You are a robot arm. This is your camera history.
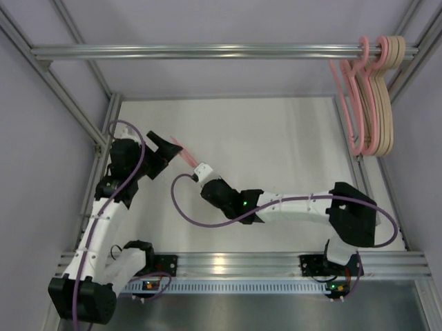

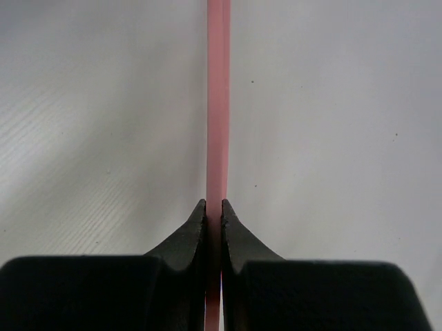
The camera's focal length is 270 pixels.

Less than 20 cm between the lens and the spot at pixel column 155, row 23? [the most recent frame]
No
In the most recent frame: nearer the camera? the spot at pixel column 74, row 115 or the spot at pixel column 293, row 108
The spot at pixel column 74, row 115
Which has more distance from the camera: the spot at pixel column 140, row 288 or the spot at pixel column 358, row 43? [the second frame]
The spot at pixel column 358, row 43
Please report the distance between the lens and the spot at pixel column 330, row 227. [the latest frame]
Approx. 30 cm
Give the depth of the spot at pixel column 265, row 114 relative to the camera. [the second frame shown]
Approx. 29 cm
